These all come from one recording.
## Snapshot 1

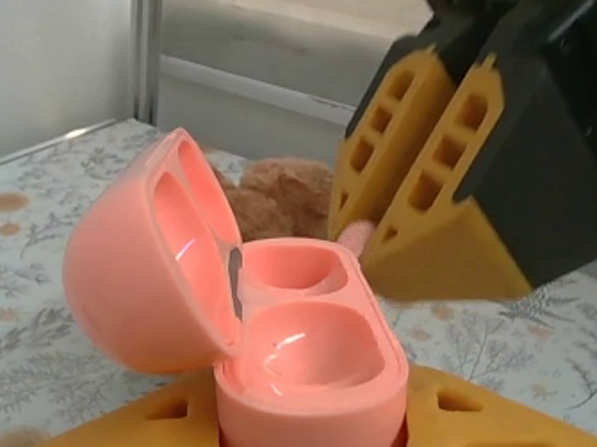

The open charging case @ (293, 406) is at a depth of 2.8 inches.
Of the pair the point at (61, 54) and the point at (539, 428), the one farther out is the point at (61, 54).
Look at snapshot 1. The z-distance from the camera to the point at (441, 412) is 3.2 inches.
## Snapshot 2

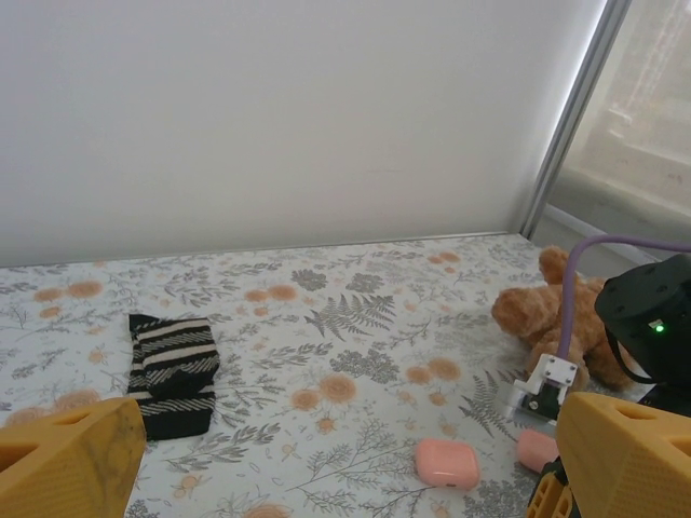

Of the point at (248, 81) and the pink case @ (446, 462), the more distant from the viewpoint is the point at (248, 81).
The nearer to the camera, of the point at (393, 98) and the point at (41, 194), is the point at (41, 194).
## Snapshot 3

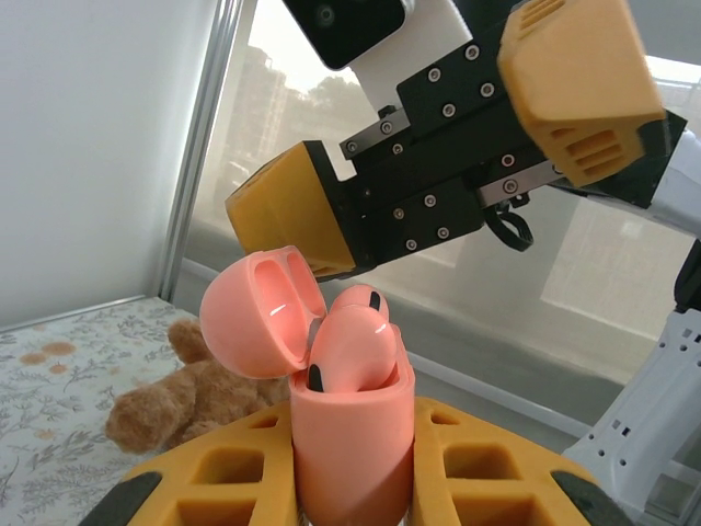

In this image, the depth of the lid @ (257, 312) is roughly 2.7 inches.
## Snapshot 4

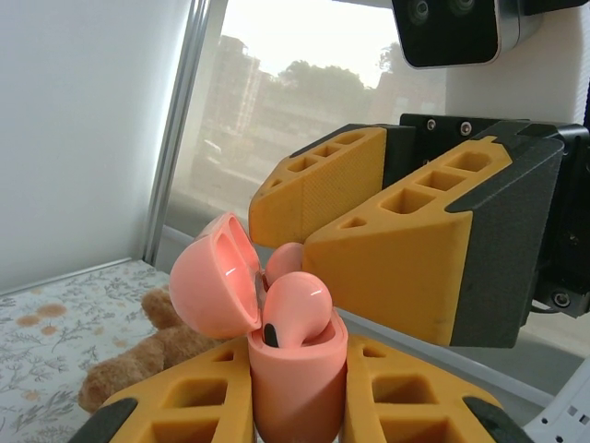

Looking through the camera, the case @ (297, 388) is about 2.7 inches away.
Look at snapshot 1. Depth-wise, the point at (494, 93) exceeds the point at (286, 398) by 3.8 inches.
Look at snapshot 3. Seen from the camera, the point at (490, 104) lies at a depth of 6.4 inches.
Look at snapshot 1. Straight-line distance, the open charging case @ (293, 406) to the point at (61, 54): 34.5 inches.
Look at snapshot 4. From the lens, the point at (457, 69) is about 5.6 inches away.
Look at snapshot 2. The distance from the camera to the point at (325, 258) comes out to 29.2 inches.
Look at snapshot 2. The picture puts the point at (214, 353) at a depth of 18.7 inches.
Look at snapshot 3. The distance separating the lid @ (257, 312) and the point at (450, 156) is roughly 5.2 inches.
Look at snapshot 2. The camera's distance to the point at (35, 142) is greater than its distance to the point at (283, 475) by 7.6 inches.
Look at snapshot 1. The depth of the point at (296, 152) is 37.7 inches.
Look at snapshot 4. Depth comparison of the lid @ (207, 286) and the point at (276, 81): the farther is the point at (276, 81).
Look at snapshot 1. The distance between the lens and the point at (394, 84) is 8.2 inches.
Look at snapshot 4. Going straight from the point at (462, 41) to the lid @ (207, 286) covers 4.6 inches.
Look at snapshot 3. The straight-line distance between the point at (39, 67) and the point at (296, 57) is 16.6 inches.
